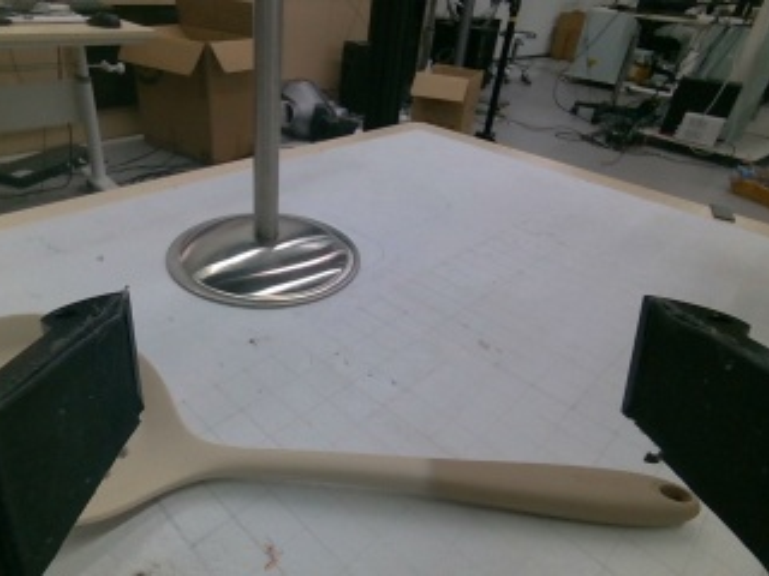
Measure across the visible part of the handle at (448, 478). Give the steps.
Real span ≈ 21.1 cm
Edges: (219, 453), (697, 506)
Span in pixels = √((697 - 219)² + (506 - 453)²) = 481 px
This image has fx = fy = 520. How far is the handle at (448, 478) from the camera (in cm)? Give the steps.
Depth = focal length · real span / span in pixels = 520 · 21.1 / 481 = 22.8 cm
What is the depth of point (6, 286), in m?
0.353
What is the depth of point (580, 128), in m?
3.405
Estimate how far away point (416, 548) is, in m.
0.214
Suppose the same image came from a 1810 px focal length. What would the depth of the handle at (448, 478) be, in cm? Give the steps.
Depth = focal length · real span / span in pixels = 1810 · 21.1 / 481 = 79.4 cm
